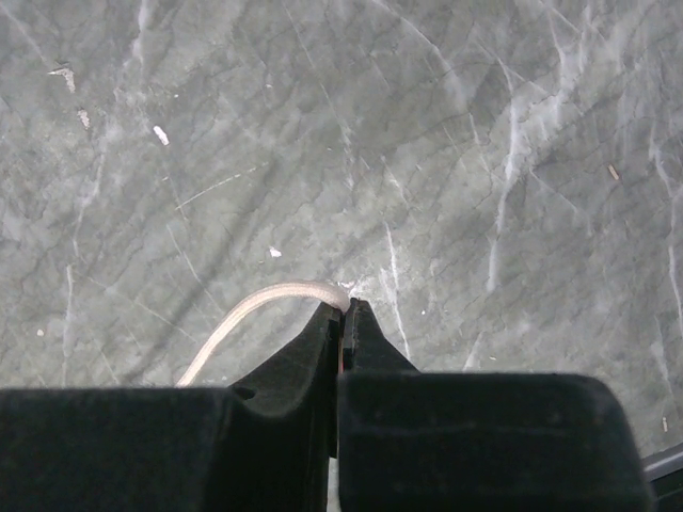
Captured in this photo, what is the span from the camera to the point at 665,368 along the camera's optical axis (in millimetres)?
215

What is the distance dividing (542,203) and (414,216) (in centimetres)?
5.3

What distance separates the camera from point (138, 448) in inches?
1.26

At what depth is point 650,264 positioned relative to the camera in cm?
19.4

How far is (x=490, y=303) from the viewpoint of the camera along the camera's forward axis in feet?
0.69

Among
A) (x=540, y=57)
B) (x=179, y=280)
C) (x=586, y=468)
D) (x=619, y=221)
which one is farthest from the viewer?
(x=179, y=280)

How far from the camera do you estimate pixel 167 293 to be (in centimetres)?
22.5

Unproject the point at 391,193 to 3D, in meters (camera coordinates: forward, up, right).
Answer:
(0.193, 0.026, 0.021)

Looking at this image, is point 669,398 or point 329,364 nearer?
point 329,364

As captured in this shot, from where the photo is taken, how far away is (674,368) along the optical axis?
215 mm

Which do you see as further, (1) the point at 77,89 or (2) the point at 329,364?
(1) the point at 77,89

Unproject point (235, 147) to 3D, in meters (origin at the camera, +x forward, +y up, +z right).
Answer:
(0.192, 0.044, -0.043)

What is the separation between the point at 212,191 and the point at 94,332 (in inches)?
4.06

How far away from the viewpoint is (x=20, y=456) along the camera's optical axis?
0.03 meters

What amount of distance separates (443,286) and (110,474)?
0.616 ft

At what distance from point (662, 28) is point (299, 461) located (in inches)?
7.48

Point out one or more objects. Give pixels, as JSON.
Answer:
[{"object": "lace", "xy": [248, 309]}]

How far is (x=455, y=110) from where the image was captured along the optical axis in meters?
0.18
